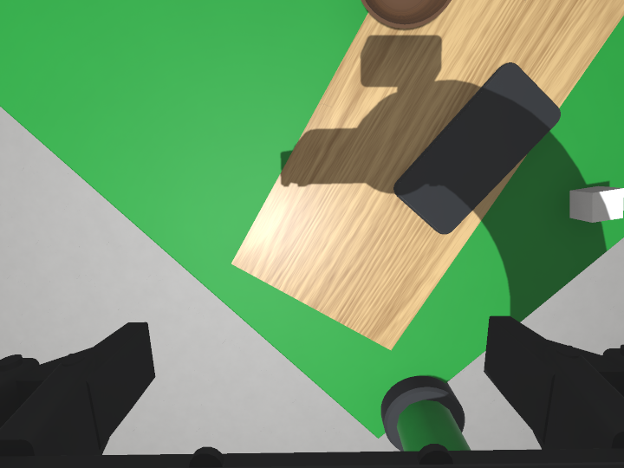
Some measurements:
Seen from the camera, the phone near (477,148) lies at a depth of 12 inches.
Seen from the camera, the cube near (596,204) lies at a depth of 12 inches.
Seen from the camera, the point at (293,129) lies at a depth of 13 inches.
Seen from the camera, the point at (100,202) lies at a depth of 48 inches.
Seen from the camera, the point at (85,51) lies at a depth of 12 inches.
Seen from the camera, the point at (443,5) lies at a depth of 11 inches.
